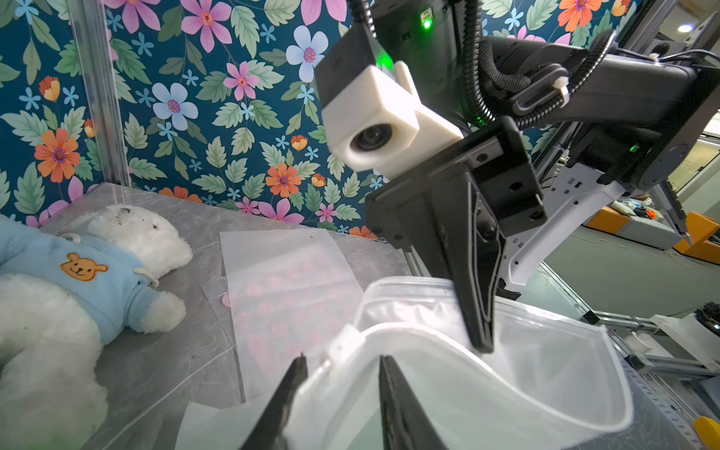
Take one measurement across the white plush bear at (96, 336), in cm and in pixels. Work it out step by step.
Physical span ≈ 23.9 cm
Opposite edges: (96, 213), (96, 430)
Span in pixels = 430 - 213 = 217 px
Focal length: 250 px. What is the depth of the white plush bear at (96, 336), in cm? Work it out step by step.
Depth = focal length · physical span / span in pixels = 250 · 23.9 / 217 = 27.5 cm
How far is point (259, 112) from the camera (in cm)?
55.5
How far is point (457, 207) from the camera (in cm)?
12.9
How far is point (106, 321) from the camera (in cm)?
28.4
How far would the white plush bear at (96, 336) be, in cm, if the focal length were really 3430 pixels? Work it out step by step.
Depth = focal length · physical span / span in pixels = 3430 · 23.9 / 217 = 377.8 cm
